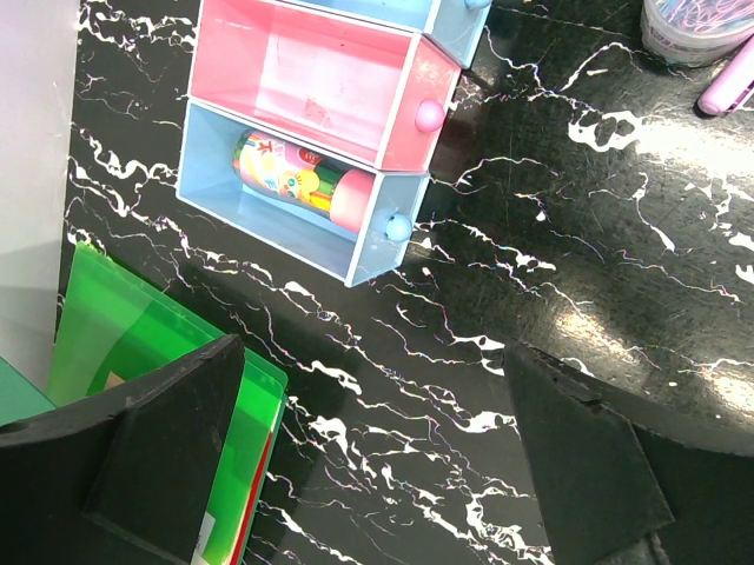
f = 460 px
Operator: fingertips—the light blue bin at pixel <205, 124> distance, in centimeters? A rough figure will do.
Robot: 27 centimeters
Operator: Is the gripper more to the left than the pink marker at pixel <732, 88> is?
Robot: Yes
Operator: aim check on the pink bin at pixel <359, 88>, tolerance 5 centimeters
Robot: Yes
Operator: How far off is the pink bin at pixel <359, 88> from whoever took this picture, in centimeters? A rough figure will do.
Robot: 34 centimeters
